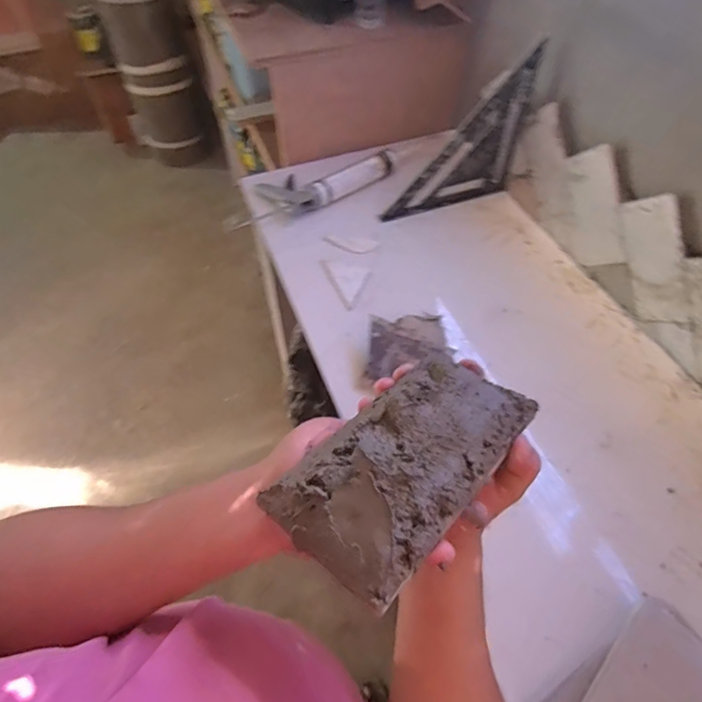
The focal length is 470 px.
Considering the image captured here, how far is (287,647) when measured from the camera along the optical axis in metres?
0.34

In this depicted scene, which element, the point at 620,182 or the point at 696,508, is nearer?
the point at 696,508

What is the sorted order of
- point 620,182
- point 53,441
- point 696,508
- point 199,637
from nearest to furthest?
1. point 199,637
2. point 696,508
3. point 620,182
4. point 53,441

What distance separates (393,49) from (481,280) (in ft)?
1.77

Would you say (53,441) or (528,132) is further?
(53,441)

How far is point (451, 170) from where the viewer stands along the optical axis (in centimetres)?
95.8

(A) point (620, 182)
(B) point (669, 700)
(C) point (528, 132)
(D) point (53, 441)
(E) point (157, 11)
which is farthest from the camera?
(E) point (157, 11)

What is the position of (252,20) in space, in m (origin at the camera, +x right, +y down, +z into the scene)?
(-0.213, -0.714, 1.014)

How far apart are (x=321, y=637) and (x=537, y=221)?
3.849ft

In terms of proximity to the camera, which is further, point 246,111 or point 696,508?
point 246,111

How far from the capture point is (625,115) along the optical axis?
740 millimetres

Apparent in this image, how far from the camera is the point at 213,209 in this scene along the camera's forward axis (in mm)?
2307

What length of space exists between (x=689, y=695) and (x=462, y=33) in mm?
1183

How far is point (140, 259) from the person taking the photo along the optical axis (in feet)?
7.59

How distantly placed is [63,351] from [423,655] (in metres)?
2.00

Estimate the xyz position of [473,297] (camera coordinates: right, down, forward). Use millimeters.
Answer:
(224, -99, 858)

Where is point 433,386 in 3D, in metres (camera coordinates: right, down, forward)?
(0.061, 0.026, 0.344)

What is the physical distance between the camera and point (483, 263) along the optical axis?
2.989 ft

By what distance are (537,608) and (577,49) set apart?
0.88 meters

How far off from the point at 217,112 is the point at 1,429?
153.0 centimetres

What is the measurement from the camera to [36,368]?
6.000ft

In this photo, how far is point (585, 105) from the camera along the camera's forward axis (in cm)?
81.0

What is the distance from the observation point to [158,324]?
1.98m
